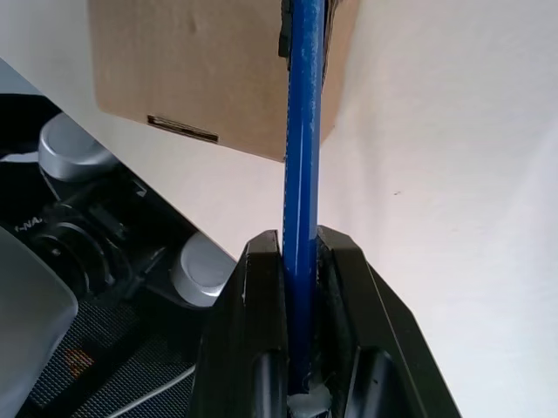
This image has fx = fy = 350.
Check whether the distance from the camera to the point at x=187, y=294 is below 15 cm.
no
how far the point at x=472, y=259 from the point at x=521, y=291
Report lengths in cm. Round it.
3 cm
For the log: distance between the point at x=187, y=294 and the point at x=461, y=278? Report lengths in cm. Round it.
27 cm
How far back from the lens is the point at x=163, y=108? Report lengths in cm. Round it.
13 cm
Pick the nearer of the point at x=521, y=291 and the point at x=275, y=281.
the point at x=275, y=281
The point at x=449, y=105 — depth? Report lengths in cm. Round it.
16 cm
